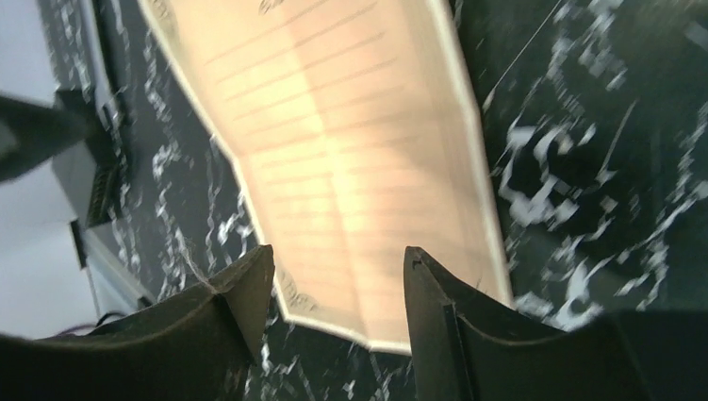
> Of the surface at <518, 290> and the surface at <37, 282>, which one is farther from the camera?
The surface at <37, 282>, by depth.
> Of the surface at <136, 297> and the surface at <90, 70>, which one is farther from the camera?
The surface at <136, 297>, by depth.
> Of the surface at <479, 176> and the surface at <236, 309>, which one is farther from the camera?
The surface at <479, 176>, by depth.
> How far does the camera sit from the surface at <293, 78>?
0.23 m.
